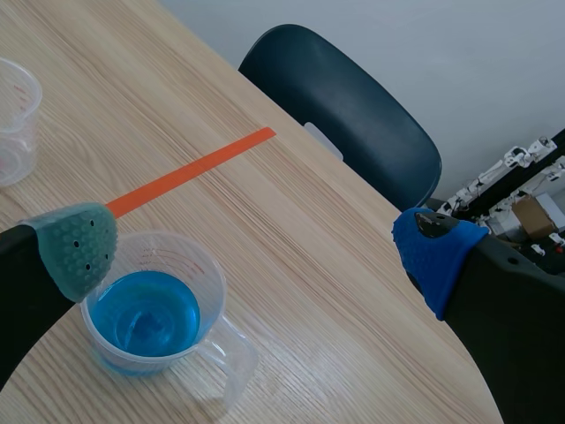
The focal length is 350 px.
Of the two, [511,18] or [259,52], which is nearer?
[259,52]

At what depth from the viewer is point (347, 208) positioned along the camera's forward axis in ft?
1.646

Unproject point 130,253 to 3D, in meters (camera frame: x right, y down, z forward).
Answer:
(-0.119, 0.033, 0.260)

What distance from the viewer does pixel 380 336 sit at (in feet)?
1.287

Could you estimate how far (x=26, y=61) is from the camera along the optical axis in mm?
410

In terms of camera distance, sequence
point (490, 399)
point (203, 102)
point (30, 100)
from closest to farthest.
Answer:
point (30, 100)
point (490, 399)
point (203, 102)

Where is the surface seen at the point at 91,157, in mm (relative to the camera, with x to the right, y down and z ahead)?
(-213, -57, 371)

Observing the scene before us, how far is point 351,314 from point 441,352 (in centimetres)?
12.8

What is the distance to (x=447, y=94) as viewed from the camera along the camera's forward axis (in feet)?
4.422

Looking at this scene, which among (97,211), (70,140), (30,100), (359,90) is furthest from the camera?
(359,90)

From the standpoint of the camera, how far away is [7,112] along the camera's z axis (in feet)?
1.053

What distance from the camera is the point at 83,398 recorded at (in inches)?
9.80

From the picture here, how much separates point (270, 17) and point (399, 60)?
483mm

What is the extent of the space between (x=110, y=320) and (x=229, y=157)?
0.836 ft

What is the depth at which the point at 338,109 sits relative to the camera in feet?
2.098

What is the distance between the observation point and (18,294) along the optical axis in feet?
0.258

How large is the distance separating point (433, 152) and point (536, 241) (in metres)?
1.461

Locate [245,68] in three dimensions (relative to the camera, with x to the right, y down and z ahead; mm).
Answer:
(-83, -279, 677)

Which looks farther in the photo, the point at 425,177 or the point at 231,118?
the point at 425,177

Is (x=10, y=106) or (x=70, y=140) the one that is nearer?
(x=10, y=106)

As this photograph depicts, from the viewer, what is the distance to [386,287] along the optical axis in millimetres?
442

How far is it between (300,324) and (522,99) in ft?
4.854
